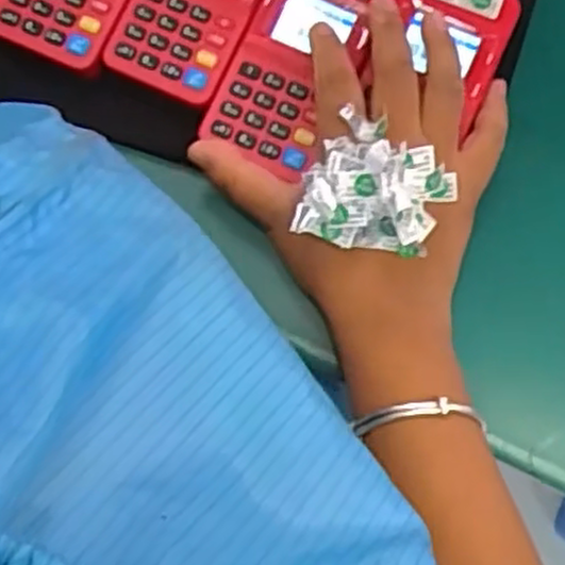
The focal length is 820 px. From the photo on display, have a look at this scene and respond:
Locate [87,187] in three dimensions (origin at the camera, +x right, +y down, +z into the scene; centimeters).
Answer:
(-7.1, -3.5, 30.1)

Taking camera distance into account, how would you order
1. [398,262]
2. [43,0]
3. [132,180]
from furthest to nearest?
[43,0] → [398,262] → [132,180]

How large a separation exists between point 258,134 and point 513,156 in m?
0.14

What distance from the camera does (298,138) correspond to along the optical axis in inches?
15.66

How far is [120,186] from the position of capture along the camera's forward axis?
0.31 m

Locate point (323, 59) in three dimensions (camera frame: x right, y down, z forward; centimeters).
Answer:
(2.0, -10.7, 38.5)

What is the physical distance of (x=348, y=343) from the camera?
379mm

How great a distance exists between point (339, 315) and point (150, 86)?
0.491 ft

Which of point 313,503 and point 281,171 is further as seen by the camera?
point 281,171

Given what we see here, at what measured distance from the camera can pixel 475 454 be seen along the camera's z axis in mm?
357

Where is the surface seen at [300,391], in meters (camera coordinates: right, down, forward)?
(0.007, 0.038, 0.296)

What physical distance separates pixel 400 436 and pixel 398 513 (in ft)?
0.24

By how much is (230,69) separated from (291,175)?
2.42 inches

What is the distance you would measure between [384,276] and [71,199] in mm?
148

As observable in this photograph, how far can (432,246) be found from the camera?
1.205 ft

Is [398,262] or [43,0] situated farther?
[43,0]

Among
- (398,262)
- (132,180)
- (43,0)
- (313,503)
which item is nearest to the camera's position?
(313,503)

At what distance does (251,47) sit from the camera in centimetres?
40.2

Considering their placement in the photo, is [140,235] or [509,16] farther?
[509,16]

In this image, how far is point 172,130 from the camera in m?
0.42

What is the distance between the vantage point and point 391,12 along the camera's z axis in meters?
0.39

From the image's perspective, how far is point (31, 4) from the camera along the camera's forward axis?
0.41 m

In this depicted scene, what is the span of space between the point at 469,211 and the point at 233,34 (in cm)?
14.7
